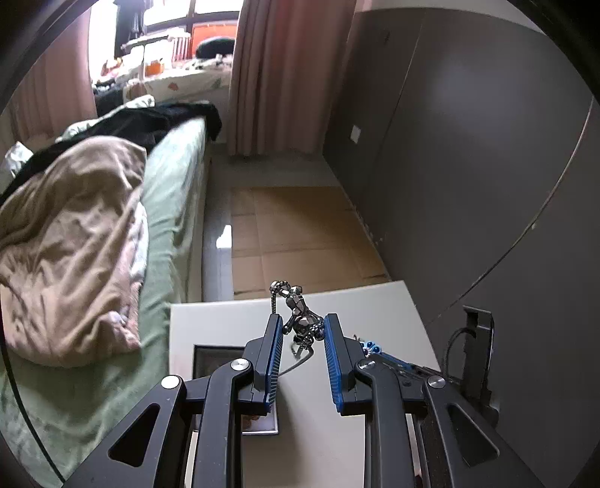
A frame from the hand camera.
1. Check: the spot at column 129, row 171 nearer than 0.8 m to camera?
yes
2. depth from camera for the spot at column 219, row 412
approximately 0.051 m
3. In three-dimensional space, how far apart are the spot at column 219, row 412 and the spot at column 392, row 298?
approximately 0.411 m
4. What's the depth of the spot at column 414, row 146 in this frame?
approximately 0.747 m
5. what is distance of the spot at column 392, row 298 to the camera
approximately 0.412 m
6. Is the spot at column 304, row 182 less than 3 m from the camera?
yes
